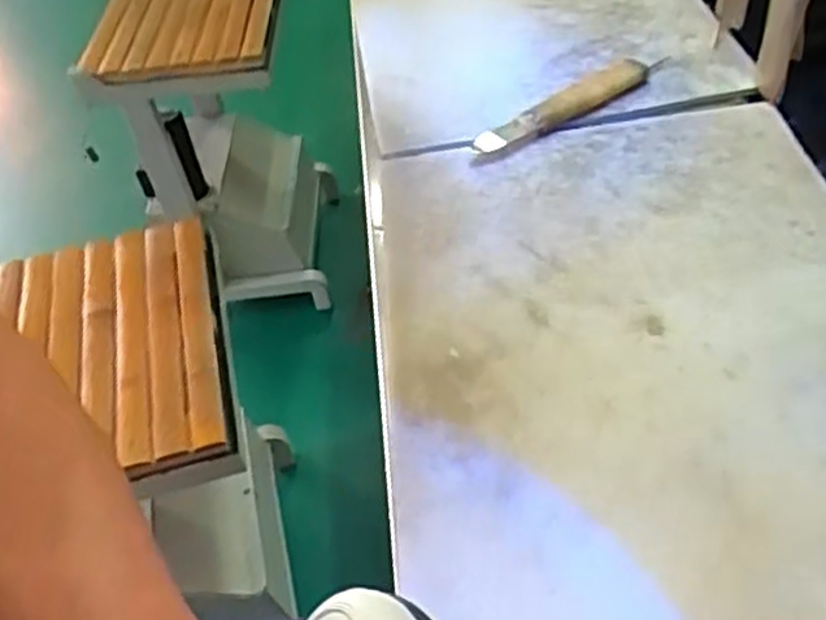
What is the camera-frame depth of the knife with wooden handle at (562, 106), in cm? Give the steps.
Edge pixels: (479, 153), (643, 63)
True span across the view ≈ 13.9 cm
Span in pixels = √((643 - 479)² + (153 - 63)²) = 187 px
Focal length ≈ 850 px
Depth = focal length × true span / span in pixels = 850 × 13.9 / 187 = 63.2 cm
